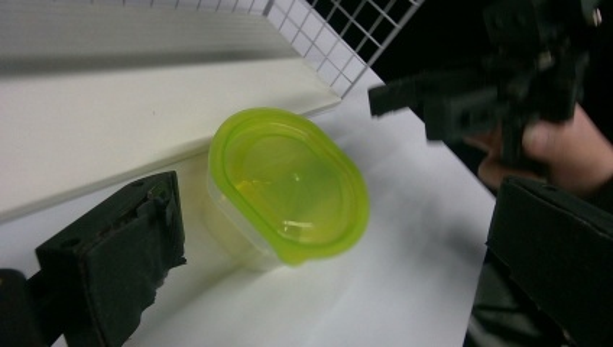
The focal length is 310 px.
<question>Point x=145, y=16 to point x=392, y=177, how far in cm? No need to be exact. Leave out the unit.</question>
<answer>30</answer>
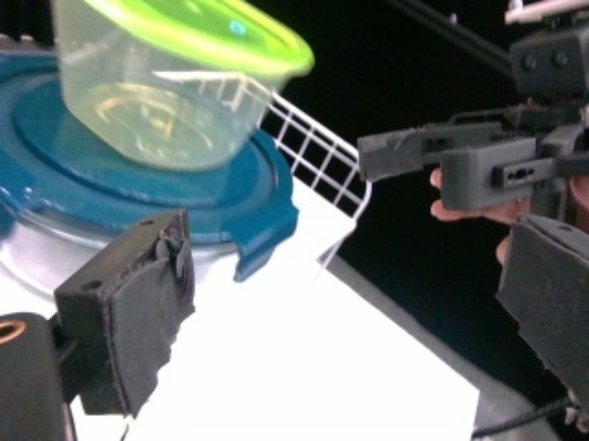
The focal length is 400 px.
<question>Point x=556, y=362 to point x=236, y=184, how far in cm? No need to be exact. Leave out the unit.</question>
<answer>15</answer>
